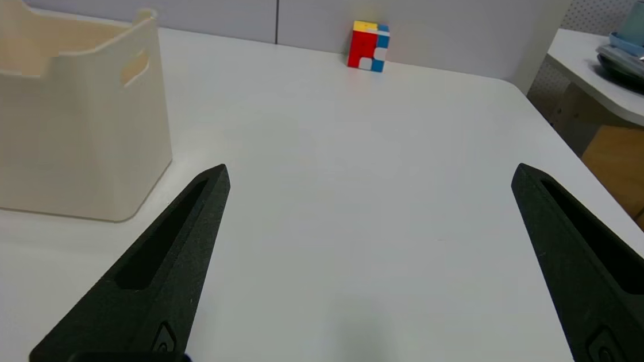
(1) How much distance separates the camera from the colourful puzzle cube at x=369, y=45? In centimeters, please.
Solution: 56.8 centimeters
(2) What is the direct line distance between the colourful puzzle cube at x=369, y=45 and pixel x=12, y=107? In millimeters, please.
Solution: 460 millimeters
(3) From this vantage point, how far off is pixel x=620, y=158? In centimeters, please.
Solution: 207.8 centimeters
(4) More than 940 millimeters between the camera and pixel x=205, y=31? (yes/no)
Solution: no
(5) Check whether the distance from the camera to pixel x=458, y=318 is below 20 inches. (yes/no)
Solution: yes
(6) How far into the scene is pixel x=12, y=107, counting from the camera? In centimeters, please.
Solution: 21.3 centimeters
